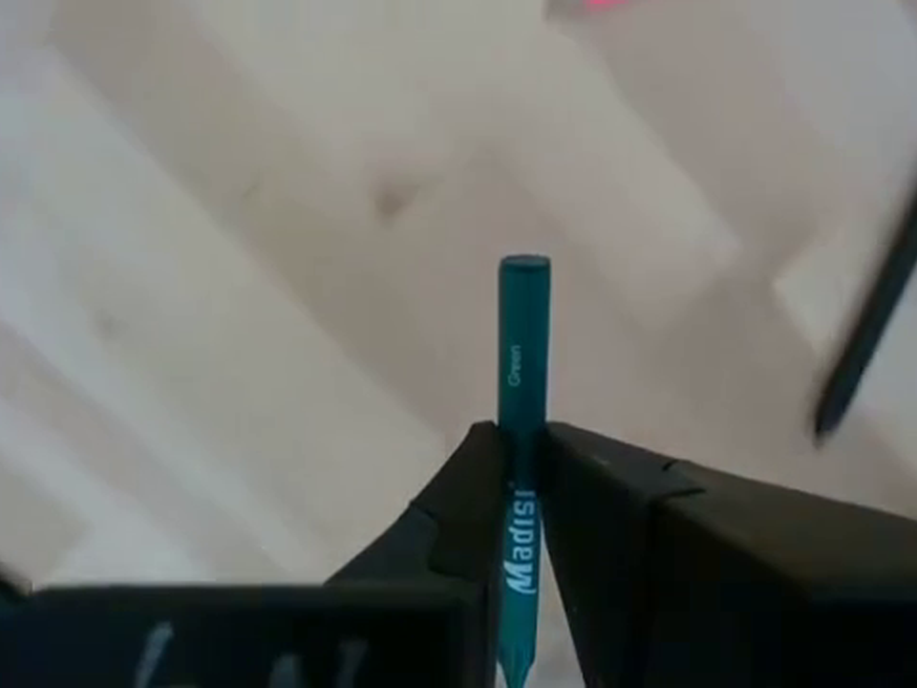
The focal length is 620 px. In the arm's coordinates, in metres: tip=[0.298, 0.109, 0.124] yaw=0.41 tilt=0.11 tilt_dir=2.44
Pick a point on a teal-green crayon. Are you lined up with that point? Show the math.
Teal-green crayon: at (524, 364)
Spot straight below the gripper: (516, 300)
Offset right in the picture: about -0.001 m
Offset up in the picture: about 0.017 m (measured parallel to the ground, though from here the point appears below the landing spot)
Picture right, in the arm's axes = (cos(yaw), sin(yaw)) = (cos(0.41), sin(0.41)) = (0.917, 0.399)
Picture up, in the arm's axes = (-sin(yaw), cos(yaw)) = (-0.399, 0.917)
Move = offset right * picture right + offset up * picture up = -0.001 * (0.917, 0.399) + 0.017 * (-0.399, 0.917) = (-0.008, 0.015) m
Goal = tip + move = (0.298, 0.109) + (-0.008, 0.015) = (0.290, 0.124) m
Length of the move = sqrt((-0.008)^2 + 0.015^2) = 0.017 m
Lined up (within 0.02 m)? 0.017 < 0.02, so yes
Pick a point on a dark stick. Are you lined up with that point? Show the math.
Dark stick: at (906, 258)
Spot straight below the gripper: (516, 300)
Offset right in the picture: about 0.151 m
Offset up in the picture: about 0.018 m
Picture right, in the arm's axes = (cos(yaw), sin(yaw)) = (cos(0.41), sin(0.41)) = (0.917, 0.399)
Picture up, in the arm's axes = (-sin(yaw), cos(yaw)) = (-0.399, 0.917)
Move = offset right * picture right + offset up * picture up = 0.151 * (0.917, 0.399) + 0.018 * (-0.399, 0.917) = (0.131, 0.077) m
Goal = tip + move = (0.298, 0.109) + (0.131, 0.077) = (0.429, 0.186) m
Length of the move = sqrt(0.131^2 + 0.077^2) = 0.152 m
Lined up (within 0.02 m)? 0.152 >= 0.02, so no
